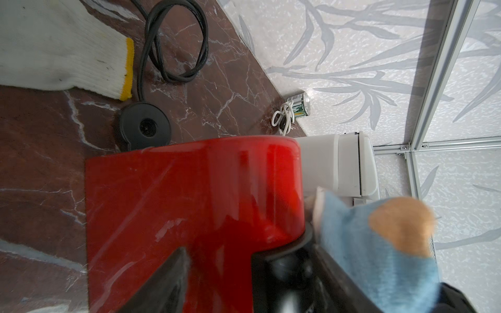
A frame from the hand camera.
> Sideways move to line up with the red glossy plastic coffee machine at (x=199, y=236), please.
My estimate is 2.7 centimetres left.
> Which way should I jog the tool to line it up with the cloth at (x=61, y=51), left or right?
Going by the photo, left.
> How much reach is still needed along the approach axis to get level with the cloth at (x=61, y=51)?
12.2 centimetres from the fingertips.
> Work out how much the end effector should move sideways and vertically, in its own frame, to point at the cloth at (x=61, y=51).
Move 17.2 centimetres left and 9.5 centimetres up.
